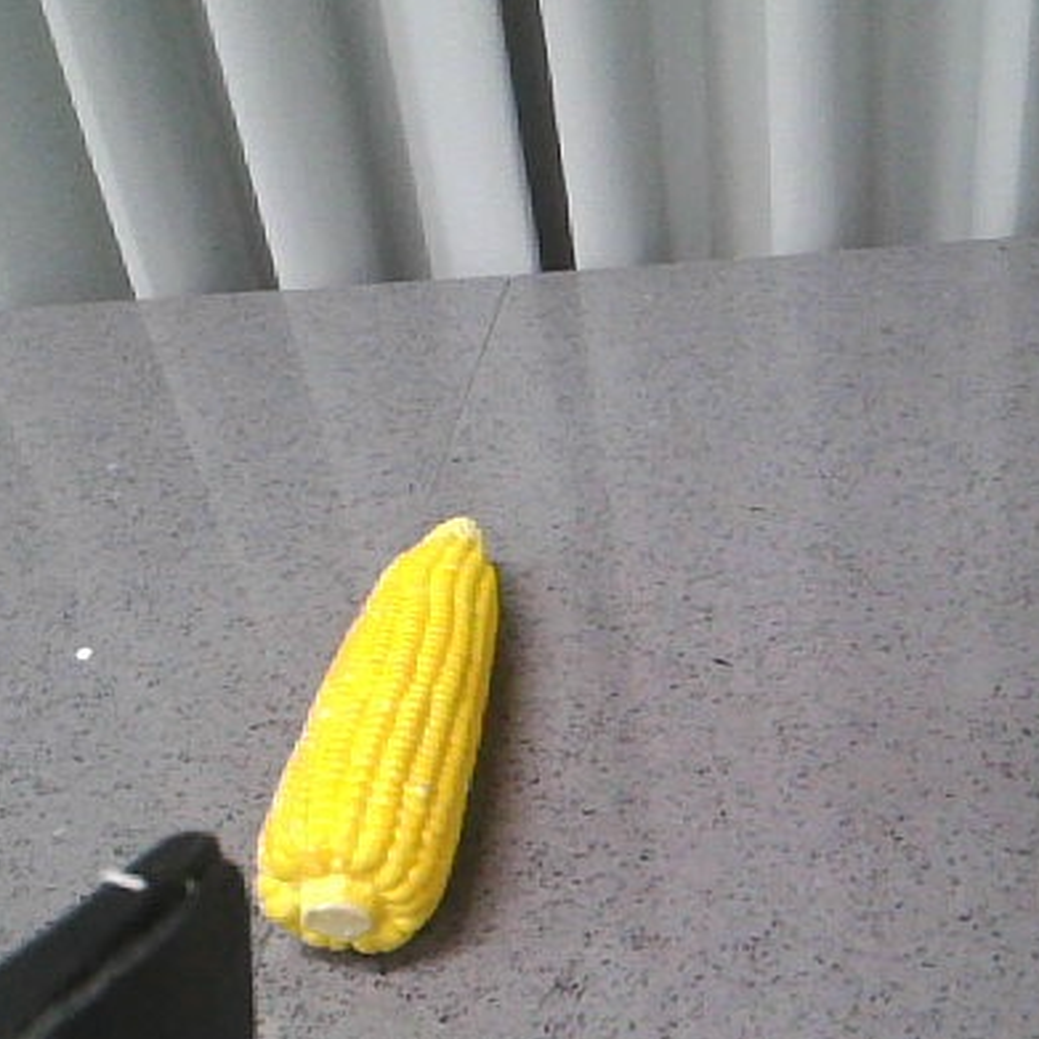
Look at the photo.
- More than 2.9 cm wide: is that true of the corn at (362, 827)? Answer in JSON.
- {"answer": true}
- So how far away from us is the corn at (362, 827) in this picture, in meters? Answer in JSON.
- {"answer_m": 0.328}
